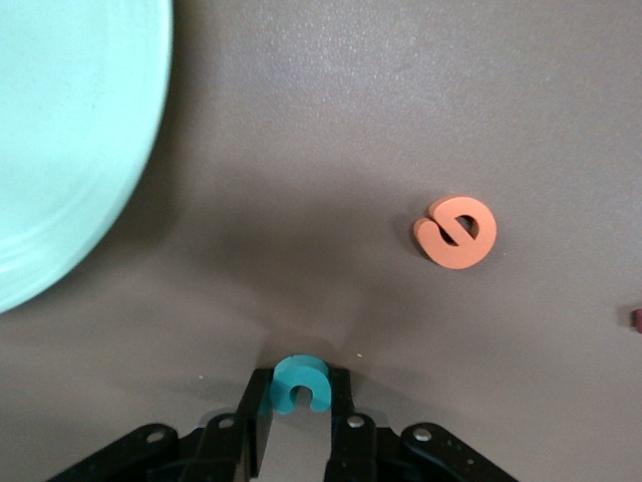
Compute the depth of the green plate located at (x=60, y=150) in camera coordinates. (Unit: m)
0.129
The surface at (x=335, y=409) is how far from the camera, in m?
0.128
How far is the green plate located at (x=60, y=150) from the surface at (x=598, y=46), in m?
0.180
Is the surface at (x=579, y=68) in front of the surface at (x=125, y=305), as seen from the camera?
Yes
